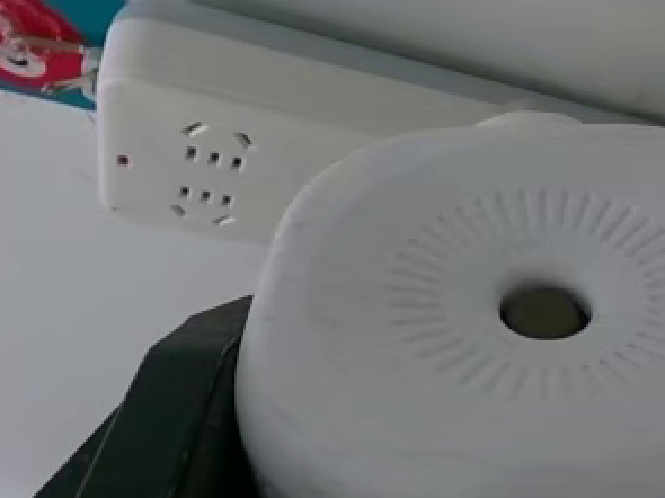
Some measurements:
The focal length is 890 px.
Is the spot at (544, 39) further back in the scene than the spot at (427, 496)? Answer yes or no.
yes
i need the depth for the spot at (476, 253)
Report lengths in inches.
3.2 inches
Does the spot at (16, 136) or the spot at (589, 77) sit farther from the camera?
the spot at (16, 136)
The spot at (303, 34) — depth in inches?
8.1 inches
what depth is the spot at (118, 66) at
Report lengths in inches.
7.8 inches
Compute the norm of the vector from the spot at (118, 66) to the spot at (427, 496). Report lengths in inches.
6.1 inches
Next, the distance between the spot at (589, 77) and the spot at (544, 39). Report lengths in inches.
0.7 inches
